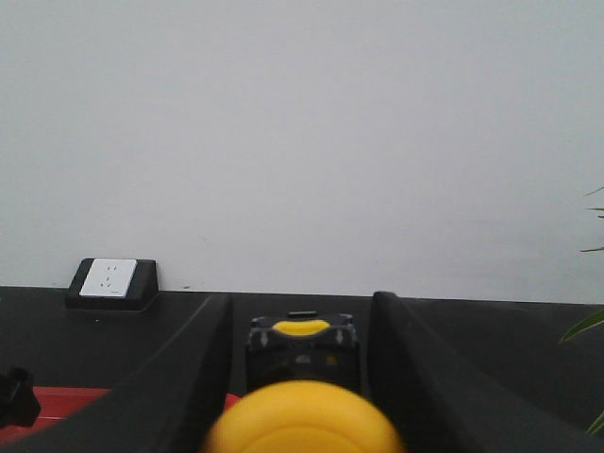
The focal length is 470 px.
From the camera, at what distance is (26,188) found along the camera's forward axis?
925mm

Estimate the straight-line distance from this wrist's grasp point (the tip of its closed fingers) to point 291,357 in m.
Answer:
0.027

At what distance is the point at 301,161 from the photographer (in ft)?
2.865

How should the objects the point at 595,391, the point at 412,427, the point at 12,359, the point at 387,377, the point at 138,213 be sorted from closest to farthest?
the point at 412,427, the point at 387,377, the point at 595,391, the point at 12,359, the point at 138,213

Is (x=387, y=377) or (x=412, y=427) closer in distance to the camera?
(x=412, y=427)

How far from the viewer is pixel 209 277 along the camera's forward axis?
3.155 ft

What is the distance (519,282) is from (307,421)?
972mm

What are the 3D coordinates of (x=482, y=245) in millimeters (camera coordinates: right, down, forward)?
(351, 67, 915)

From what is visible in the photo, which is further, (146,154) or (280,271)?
(280,271)

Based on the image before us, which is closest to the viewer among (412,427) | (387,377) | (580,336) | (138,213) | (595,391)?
(412,427)

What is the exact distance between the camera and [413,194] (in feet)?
2.915

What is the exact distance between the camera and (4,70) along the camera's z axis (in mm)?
836

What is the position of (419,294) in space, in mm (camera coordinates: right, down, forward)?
(237, 169, 948)

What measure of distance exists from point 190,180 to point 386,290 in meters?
0.446

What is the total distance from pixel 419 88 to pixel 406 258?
32.8 centimetres

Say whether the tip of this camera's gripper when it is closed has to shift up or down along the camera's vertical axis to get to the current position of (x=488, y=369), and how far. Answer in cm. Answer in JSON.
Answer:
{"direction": "down", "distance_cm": 21.0}

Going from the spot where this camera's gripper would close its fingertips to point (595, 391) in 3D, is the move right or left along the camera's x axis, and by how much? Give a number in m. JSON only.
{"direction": "right", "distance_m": 0.412}

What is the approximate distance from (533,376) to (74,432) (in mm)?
765

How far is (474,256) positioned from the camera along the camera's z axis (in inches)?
36.29

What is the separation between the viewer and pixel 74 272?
38.29 inches

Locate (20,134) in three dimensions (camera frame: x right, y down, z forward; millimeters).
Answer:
(-526, -144, 878)

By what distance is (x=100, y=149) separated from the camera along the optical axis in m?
0.882

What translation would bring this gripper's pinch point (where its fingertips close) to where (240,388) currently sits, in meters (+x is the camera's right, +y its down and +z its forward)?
(-0.091, 0.228, 0.564)

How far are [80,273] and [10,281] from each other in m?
0.187

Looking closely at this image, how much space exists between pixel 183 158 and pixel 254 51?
23.7 cm

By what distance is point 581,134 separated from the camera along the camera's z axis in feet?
2.741
